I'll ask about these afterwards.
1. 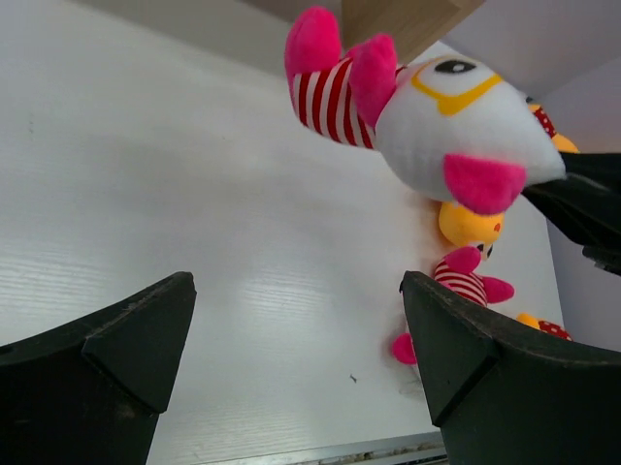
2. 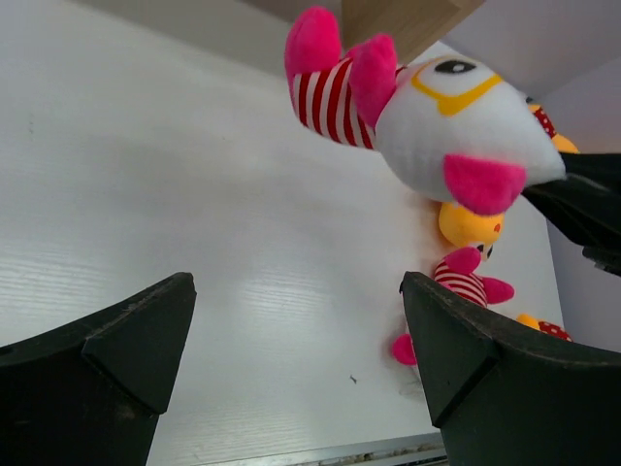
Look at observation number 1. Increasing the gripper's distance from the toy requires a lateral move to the left.
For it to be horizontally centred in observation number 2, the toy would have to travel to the left.
